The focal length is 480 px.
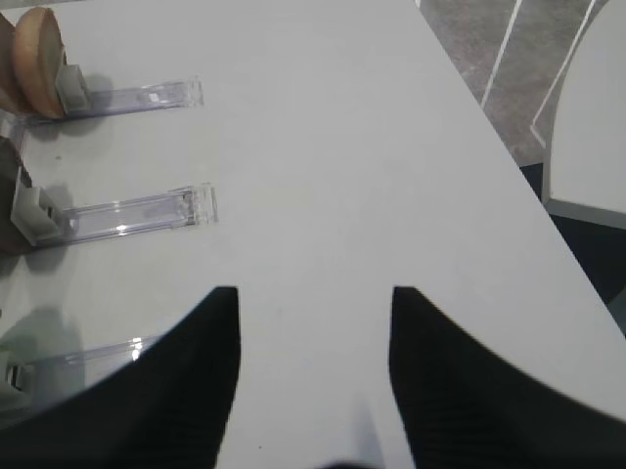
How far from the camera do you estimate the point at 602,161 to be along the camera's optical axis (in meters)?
0.41

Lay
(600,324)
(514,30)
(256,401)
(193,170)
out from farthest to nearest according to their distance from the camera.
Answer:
1. (514,30)
2. (193,170)
3. (600,324)
4. (256,401)

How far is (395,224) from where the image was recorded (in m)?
0.36

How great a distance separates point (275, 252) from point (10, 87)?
0.22 metres

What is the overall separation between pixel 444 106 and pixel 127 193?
29.0cm

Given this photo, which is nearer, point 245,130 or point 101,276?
point 101,276

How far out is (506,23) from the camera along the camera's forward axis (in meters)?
1.90

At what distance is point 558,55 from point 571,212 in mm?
1710

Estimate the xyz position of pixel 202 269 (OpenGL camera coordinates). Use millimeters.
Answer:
(-77, -34, -327)

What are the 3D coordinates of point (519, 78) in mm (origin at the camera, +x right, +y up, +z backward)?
(729, 505, -1720)

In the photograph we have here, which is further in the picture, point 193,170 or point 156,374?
point 193,170

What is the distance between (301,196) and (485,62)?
5.271 ft

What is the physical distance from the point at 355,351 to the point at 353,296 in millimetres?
38

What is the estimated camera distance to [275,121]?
0.42 m

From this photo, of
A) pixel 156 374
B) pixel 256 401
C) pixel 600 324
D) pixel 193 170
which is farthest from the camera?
pixel 193 170

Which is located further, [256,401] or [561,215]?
[561,215]

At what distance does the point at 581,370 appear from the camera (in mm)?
304

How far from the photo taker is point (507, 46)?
181.9cm

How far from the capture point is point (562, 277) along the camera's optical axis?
346 millimetres

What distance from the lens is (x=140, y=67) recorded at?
0.46 metres

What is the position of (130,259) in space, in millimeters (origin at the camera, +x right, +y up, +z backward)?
(-126, -27, -327)

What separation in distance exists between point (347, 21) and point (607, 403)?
0.42 m

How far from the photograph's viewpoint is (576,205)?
381 mm
